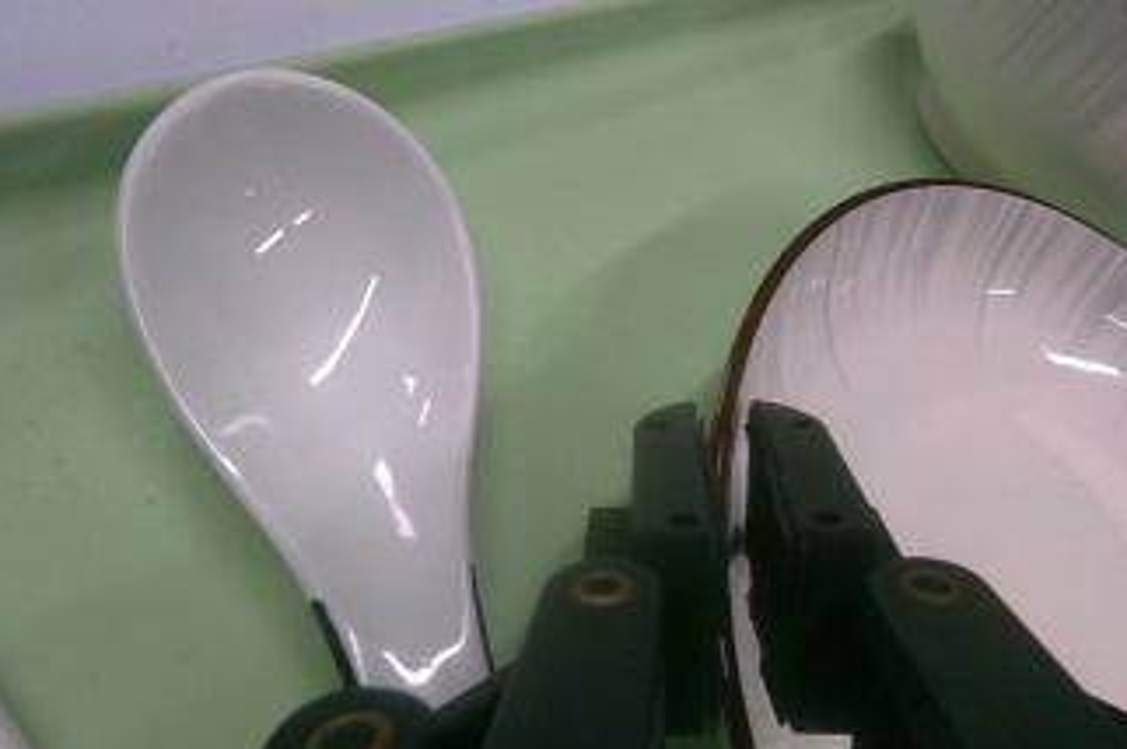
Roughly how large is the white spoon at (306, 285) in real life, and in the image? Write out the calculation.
True size ≈ 7.8 cm
Endpoints: (207, 86), (479, 631)
Size in pixels = √((479 - 207)² + (631 - 86)²) = 609 px
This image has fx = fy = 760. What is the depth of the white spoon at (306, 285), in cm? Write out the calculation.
Distance from the camera = focal length × true size / size in pixels = 760 × 7.8 / 609 = 9.7 cm
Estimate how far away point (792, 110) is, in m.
0.19
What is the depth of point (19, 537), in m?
0.09
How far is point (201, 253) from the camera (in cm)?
9.5
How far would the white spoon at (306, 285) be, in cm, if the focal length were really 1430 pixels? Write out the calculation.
Distance from the camera = focal length × true size / size in pixels = 1430 × 7.8 / 609 = 18.3 cm
